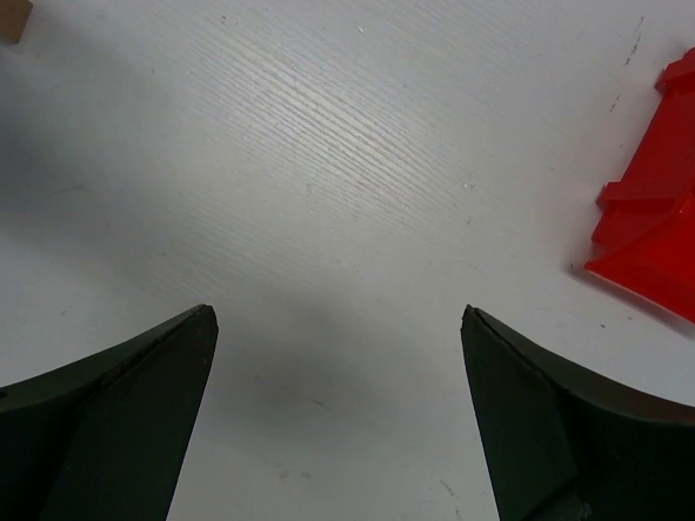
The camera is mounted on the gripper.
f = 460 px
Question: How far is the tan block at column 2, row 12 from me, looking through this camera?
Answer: approx. 25.3 cm

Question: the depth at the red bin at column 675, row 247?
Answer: approx. 32.1 cm

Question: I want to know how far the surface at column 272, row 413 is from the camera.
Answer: approx. 31.0 cm

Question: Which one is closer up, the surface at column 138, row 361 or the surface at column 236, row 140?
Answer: the surface at column 138, row 361

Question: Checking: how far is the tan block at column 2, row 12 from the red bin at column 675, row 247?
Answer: approx. 44.4 cm

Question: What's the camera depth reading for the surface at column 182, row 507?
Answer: approx. 31.1 cm

